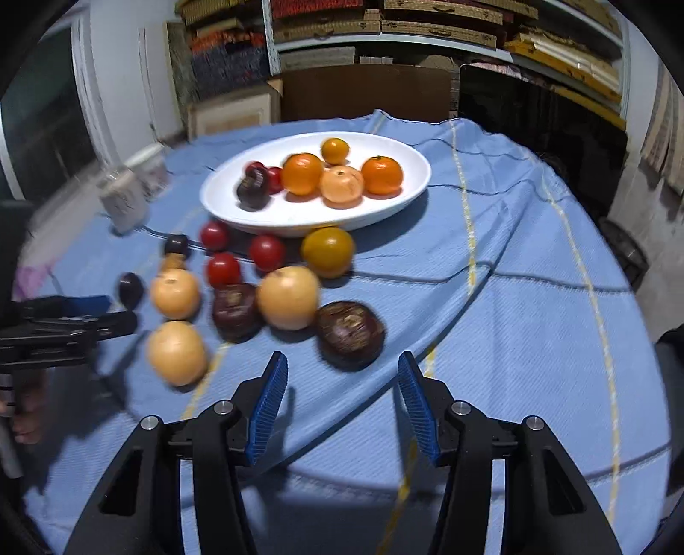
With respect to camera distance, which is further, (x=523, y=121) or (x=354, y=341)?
(x=523, y=121)

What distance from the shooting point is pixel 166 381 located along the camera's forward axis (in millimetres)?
145

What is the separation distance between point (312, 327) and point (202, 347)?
7.4 cm

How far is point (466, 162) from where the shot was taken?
0.345 m

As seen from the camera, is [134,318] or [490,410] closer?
[490,410]

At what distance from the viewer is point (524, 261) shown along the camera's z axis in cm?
19.4

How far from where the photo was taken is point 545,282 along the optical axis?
0.178 m

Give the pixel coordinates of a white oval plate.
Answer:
(410,191)

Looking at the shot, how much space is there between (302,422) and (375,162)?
234 mm

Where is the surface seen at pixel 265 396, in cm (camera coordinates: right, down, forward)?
(-2.7, 3.7, 8.5)

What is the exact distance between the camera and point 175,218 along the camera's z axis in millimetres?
284

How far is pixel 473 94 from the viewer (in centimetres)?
212.8

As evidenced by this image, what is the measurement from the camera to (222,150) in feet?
1.531

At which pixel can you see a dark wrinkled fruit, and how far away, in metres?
(351, 328), 0.144 metres

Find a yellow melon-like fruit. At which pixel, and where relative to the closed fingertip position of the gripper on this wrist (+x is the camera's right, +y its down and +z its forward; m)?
[177,352], offset (-0.100, 0.000, 0.001)

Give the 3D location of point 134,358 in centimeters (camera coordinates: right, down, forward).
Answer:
(-16.8, 5.4, 15.6)

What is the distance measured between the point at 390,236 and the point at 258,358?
150 mm

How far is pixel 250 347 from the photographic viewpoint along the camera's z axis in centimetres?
16.3

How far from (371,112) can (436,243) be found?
115.6cm

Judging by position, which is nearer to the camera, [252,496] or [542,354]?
[252,496]
